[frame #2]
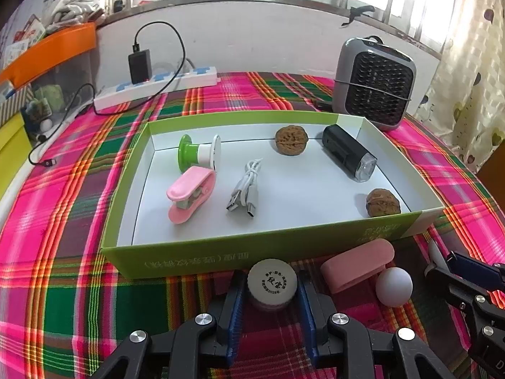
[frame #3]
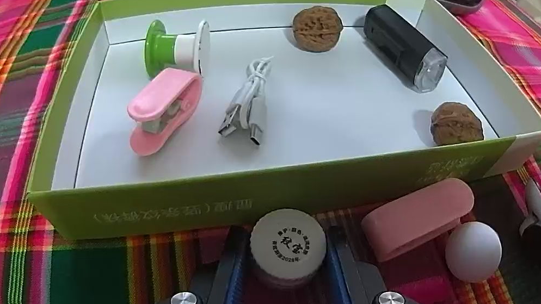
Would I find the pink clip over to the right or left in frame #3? right
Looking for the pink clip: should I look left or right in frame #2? right
